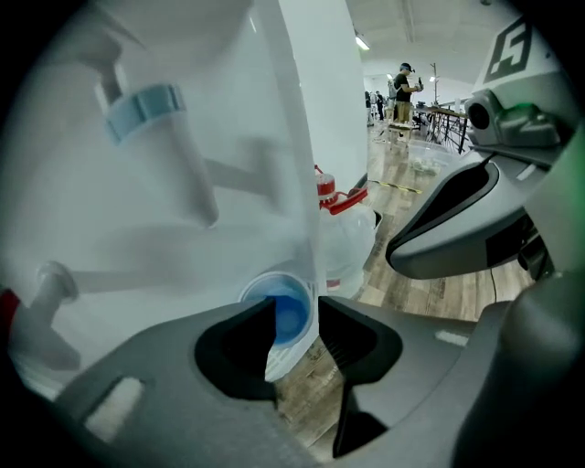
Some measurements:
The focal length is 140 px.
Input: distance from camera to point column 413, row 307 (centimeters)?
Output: 47.0 cm.
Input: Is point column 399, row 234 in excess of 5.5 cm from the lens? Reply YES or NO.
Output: YES.
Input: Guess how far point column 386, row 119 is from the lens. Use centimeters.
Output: 193.8 cm.
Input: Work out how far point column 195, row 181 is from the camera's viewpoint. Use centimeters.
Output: 6.9 cm.
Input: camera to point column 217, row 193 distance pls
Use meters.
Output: 0.082 m.
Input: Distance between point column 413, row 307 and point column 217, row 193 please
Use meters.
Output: 0.802 m.
